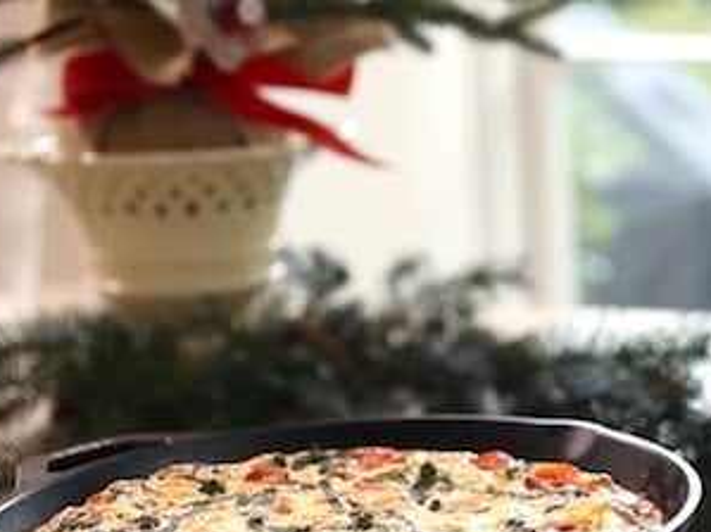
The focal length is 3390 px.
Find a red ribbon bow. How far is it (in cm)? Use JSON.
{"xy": [217, 84], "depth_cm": 212.3}
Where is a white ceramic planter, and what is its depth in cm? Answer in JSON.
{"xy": [172, 222], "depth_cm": 211.7}
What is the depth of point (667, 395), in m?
1.96
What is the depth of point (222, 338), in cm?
207.5
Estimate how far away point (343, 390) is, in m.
2.08
